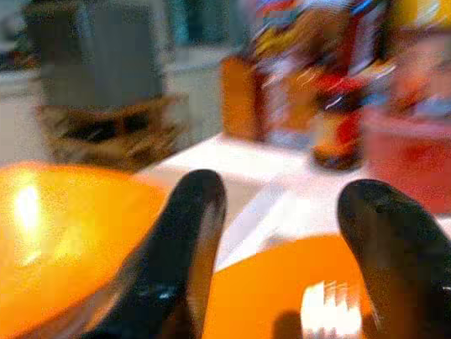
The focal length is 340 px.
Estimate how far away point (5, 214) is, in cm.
24.1
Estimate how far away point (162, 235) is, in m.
0.07
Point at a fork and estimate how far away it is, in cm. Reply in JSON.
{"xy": [322, 338], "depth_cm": 14.5}
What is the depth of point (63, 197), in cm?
25.9
